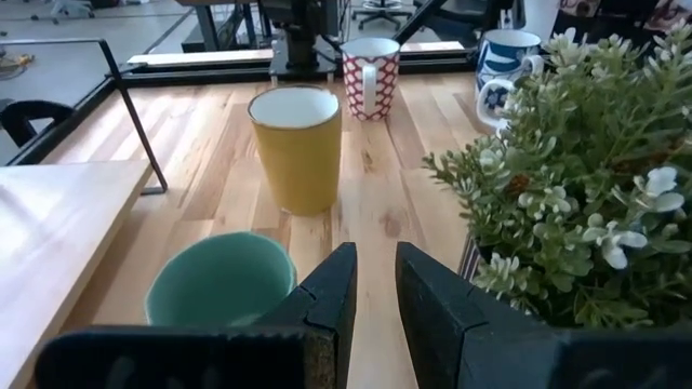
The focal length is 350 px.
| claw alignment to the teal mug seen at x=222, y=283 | Left 102 millimetres, down 89 millimetres |
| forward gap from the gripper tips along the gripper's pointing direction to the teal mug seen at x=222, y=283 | 120 millimetres |
